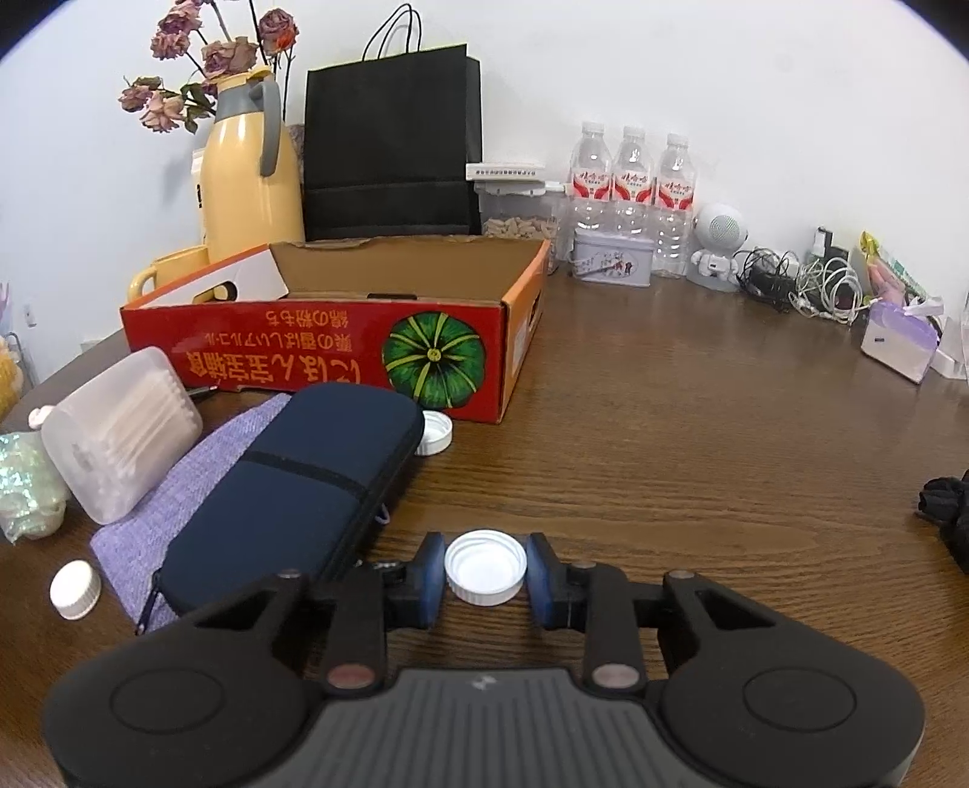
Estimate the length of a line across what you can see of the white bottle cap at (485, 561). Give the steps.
Real size ≈ 2.7 cm
Opposite edges: (485, 529), (485, 607)
Apparent size = 607 - 529 = 78 px
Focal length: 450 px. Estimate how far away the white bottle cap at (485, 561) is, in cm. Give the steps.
Depth = focal length · real size / apparent size = 450 · 2.7 / 78 = 15.6 cm
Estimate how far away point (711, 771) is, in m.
0.036
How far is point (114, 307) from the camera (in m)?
0.851
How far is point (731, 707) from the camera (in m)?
0.045
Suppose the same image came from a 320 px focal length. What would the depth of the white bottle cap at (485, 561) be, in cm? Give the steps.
Depth = focal length · real size / apparent size = 320 · 2.7 / 78 = 11.1 cm
